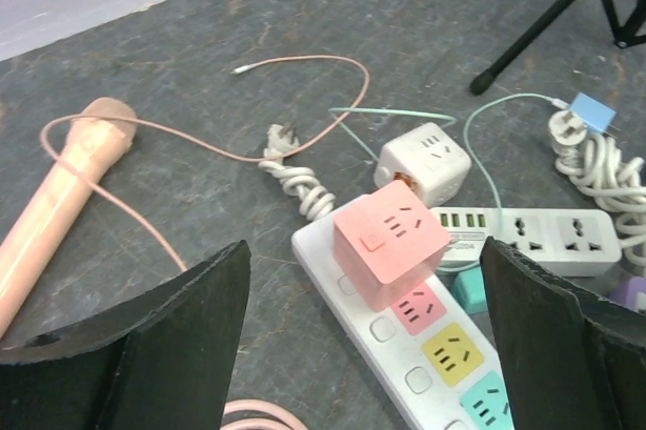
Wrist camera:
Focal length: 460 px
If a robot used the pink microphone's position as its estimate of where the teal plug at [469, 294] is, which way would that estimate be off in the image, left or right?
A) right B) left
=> B) left
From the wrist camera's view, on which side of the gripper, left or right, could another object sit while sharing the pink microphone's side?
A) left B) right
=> A) left
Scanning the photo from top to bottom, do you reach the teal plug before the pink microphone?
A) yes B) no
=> B) no
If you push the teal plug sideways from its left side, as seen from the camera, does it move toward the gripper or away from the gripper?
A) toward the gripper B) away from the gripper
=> B) away from the gripper
